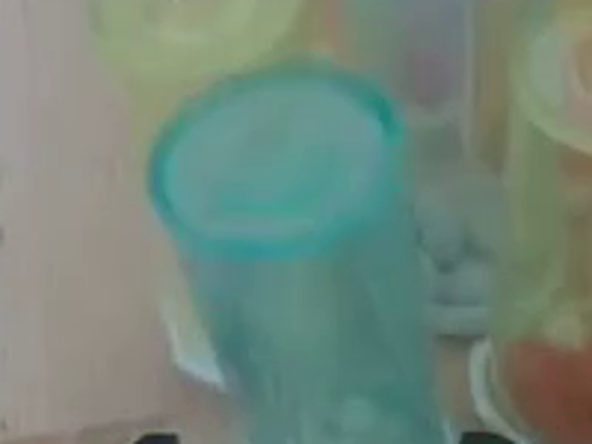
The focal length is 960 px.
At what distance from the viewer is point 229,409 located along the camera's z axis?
0.453ft

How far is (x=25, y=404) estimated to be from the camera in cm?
14.2

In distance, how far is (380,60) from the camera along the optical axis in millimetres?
106

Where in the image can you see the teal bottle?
(303, 315)

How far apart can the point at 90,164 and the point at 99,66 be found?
2.6 centimetres

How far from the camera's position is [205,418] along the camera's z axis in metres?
0.137

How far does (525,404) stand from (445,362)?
1.7 cm

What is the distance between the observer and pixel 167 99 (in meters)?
0.101

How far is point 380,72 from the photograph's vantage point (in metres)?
0.107

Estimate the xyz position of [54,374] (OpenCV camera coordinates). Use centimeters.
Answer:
(-3.7, 2.3, 14.5)

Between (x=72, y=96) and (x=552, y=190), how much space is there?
115 millimetres

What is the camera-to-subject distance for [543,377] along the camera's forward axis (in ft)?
0.386

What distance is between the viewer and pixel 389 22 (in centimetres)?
10.2

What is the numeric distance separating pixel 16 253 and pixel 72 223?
0.035 ft

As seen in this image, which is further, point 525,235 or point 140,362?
point 140,362

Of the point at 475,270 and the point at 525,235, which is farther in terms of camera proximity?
the point at 475,270

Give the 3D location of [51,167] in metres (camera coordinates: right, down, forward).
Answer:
(-0.044, -0.010, 0.174)
